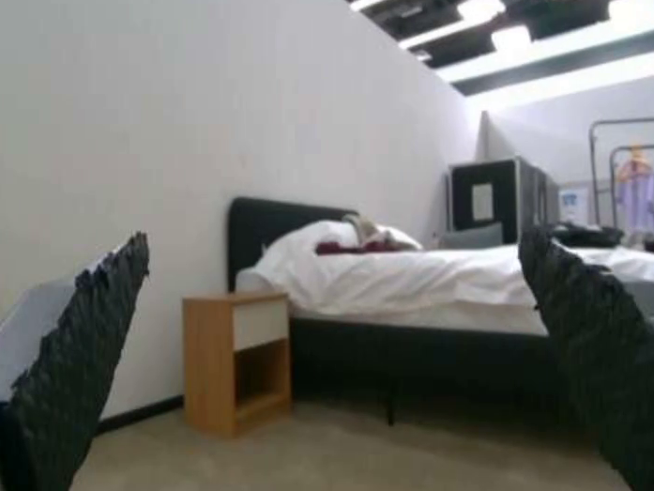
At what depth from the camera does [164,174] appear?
2.213m

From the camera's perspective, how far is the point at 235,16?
2592 mm

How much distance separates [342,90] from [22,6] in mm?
2151

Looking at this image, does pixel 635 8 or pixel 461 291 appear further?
pixel 635 8

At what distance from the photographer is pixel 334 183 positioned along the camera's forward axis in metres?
3.325

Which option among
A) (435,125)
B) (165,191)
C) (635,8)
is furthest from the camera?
(635,8)

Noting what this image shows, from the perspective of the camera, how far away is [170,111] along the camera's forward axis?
2.240m

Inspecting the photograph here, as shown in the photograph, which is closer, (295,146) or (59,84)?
(59,84)

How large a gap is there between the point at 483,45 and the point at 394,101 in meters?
3.817

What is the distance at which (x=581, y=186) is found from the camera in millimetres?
5253

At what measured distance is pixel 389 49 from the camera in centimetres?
401.4

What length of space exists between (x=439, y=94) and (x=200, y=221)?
3.225 meters

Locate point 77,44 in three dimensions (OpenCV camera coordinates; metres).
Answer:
(-1.061, -0.641, 1.881)

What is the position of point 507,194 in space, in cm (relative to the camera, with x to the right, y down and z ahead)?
(174.9, -37.0, 457.3)

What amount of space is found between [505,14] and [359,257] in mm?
5836

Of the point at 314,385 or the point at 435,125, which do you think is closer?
the point at 314,385

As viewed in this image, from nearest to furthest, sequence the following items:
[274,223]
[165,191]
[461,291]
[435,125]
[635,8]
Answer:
1. [461,291]
2. [165,191]
3. [274,223]
4. [435,125]
5. [635,8]

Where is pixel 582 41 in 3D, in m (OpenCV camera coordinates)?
(3.444, -2.069, 6.403)

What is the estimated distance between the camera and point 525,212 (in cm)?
470.2

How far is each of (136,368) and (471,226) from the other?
3.565m

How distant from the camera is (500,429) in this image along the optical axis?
195.9 centimetres

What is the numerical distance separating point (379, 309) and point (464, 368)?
1.270 ft

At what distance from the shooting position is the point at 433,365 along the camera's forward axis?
1.891 metres
